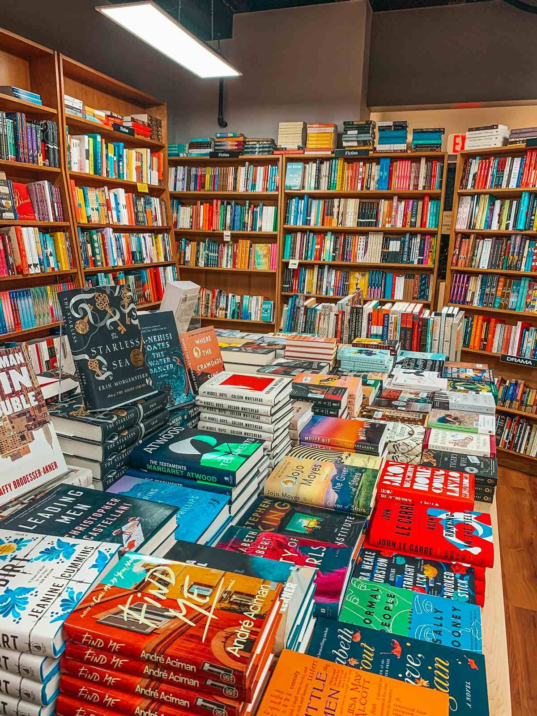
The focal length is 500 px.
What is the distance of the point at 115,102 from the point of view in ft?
14.1

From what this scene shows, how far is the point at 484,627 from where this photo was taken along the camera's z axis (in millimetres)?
1155

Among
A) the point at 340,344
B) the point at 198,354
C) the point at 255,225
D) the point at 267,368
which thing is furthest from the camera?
the point at 255,225

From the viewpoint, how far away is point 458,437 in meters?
1.86

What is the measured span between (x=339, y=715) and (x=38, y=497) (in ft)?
2.32

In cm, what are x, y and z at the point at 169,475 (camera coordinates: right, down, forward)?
(-26, 31, 131)

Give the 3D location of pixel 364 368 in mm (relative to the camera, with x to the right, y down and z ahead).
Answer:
(491, 54, 2564)

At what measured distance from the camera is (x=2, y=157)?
9.60ft

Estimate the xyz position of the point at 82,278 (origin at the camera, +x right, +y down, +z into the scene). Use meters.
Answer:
(-1.33, -0.57, 3.57)

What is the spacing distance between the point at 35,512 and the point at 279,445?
78 centimetres

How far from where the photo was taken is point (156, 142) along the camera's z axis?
15.0 ft

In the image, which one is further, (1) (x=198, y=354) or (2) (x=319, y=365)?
(2) (x=319, y=365)

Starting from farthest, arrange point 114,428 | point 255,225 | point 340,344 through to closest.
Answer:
point 255,225
point 340,344
point 114,428

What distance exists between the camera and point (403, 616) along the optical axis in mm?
1051

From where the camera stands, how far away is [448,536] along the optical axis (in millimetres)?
1296

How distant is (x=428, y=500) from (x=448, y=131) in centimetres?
532

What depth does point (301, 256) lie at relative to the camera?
185 inches

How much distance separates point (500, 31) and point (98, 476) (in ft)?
16.3

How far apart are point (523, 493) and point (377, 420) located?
2.19 metres

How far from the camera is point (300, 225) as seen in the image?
15.1 ft

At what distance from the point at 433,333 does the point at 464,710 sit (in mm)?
2616

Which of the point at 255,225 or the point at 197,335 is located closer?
the point at 197,335

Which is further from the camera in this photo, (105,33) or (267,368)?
(105,33)
